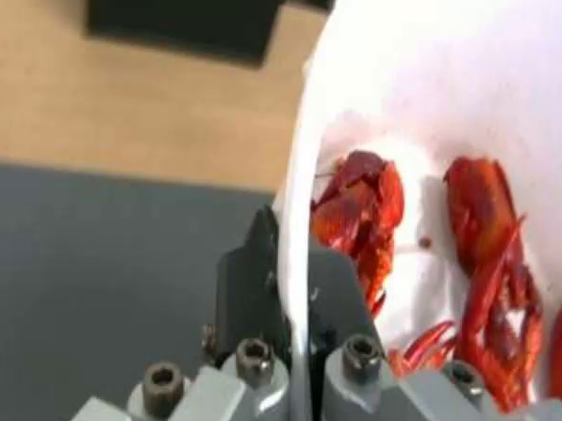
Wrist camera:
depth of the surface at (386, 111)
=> Around 0.218 meters
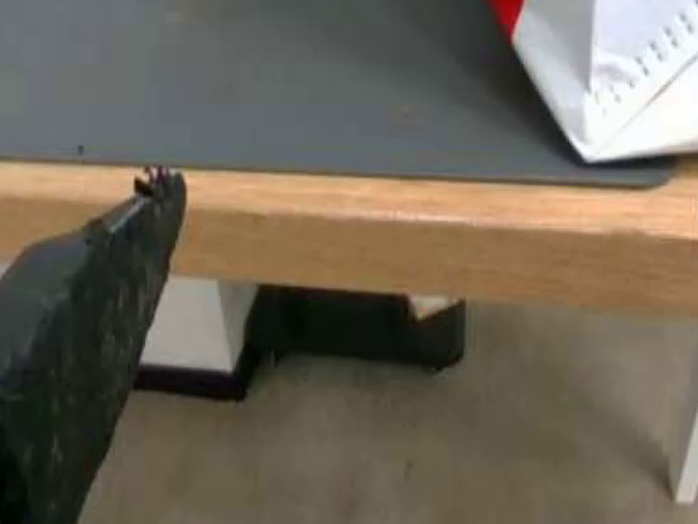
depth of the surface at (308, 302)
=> Around 1.299 meters
